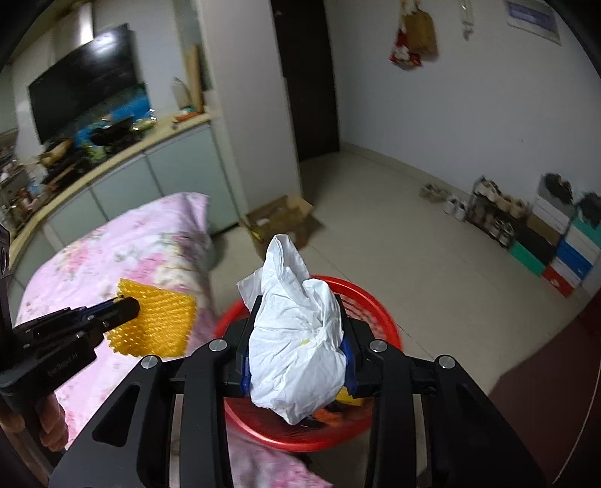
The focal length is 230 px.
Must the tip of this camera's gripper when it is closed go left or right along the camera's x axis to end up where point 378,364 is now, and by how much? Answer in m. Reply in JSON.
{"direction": "right", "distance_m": 0.027}

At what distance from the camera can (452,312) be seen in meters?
0.864

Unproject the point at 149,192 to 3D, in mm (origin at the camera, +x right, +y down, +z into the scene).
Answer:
(-805, -293, 1041)

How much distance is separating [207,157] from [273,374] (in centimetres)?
129.1

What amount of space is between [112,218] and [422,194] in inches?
80.27

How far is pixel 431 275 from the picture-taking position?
1.035 metres

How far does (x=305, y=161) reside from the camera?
2.183 m

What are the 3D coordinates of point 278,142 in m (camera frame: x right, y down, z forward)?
(-0.098, -0.506, 1.038)

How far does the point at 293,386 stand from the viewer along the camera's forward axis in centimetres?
6.8

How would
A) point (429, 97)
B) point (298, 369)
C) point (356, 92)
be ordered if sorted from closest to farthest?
point (298, 369) → point (429, 97) → point (356, 92)

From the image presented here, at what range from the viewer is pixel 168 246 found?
0.352 meters

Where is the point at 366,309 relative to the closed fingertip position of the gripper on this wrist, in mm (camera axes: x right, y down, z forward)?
(80, 38, 130)

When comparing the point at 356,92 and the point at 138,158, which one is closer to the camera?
the point at 138,158

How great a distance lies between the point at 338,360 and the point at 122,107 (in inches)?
73.01

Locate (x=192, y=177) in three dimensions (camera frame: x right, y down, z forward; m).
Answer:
(-0.590, -0.383, 1.150)

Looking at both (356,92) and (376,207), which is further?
(356,92)

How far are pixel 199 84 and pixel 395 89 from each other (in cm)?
145.9

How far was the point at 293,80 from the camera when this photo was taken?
1663 millimetres

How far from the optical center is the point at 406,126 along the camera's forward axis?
156.5 centimetres

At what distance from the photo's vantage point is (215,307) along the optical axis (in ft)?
1.103

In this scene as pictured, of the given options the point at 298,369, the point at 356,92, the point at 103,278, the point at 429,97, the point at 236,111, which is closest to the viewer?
the point at 298,369

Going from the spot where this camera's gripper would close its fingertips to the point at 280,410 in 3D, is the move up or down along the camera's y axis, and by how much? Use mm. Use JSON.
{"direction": "down", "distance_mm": 23}

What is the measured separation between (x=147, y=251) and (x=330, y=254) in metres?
0.994

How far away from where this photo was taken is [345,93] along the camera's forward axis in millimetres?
1853

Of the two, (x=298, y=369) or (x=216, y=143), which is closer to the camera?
(x=298, y=369)

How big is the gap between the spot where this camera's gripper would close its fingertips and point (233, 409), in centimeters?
14.9

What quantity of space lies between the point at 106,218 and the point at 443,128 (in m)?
2.277
